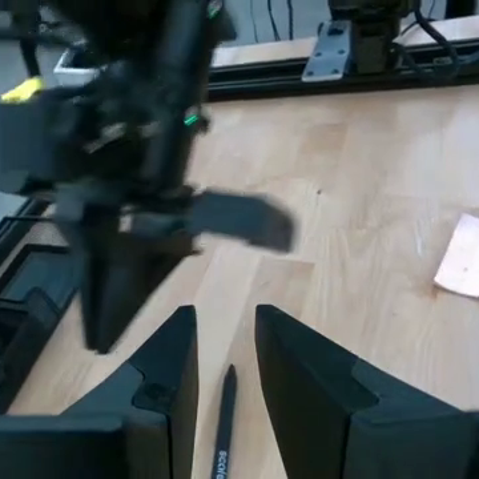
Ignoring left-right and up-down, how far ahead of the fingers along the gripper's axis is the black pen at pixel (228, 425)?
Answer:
0.137 metres.
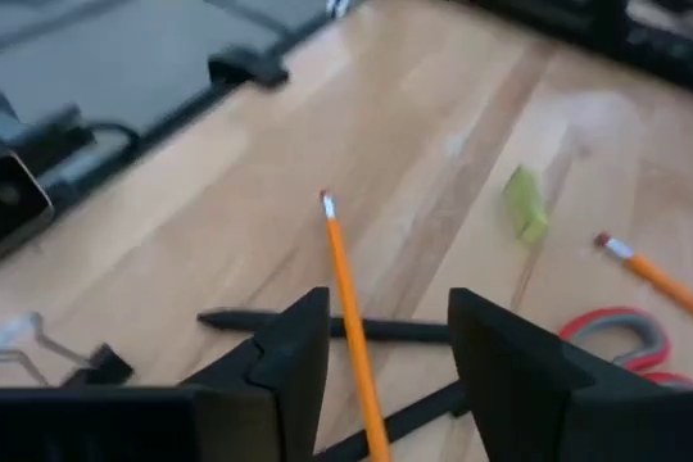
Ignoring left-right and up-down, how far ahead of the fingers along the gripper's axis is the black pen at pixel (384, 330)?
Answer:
0.072 metres.
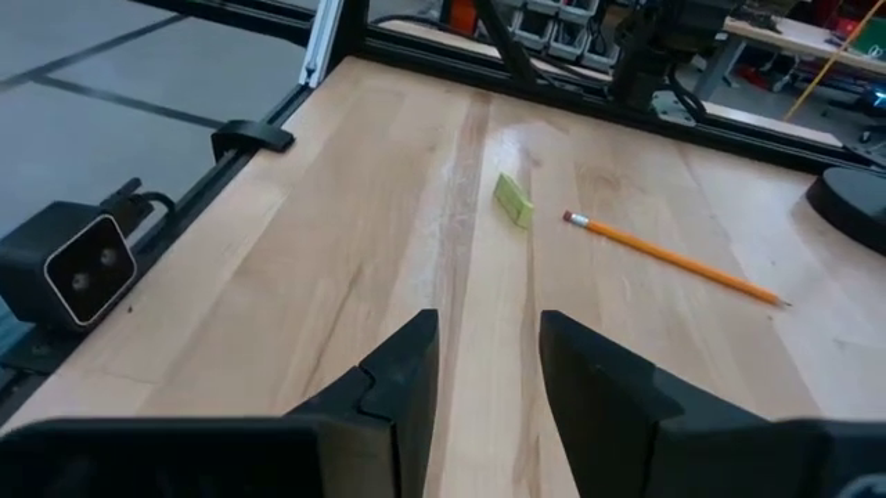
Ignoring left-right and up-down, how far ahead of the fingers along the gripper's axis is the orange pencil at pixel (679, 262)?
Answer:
0.242 metres.
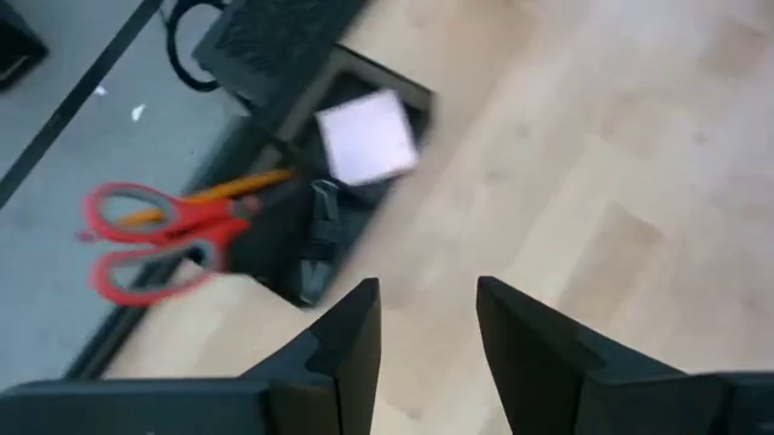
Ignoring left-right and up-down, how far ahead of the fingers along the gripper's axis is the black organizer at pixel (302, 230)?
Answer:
0.220 metres.
